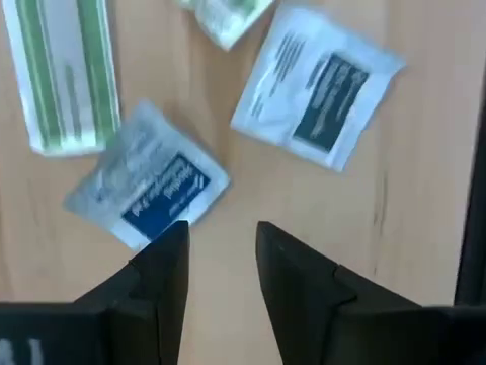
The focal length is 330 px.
Ignore everything else; how wide is the blue label?
(A) 1.7 cm
(B) 6.3 cm
(C) 12.3 cm
(D) 3.3 cm
=> A
Depth reading at the white packet at (x=322, y=74)?
(A) 23.4 cm
(B) 13.7 cm
(C) 4.7 cm
(D) 8.0 cm
=> B
What's the depth of the blue label in this frame?
(A) 6.4 cm
(B) 29.7 cm
(C) 13.8 cm
=> C
What is the maximum extent of the blue label?
(A) 3.6 cm
(B) 5.5 cm
(C) 2.4 cm
=> A
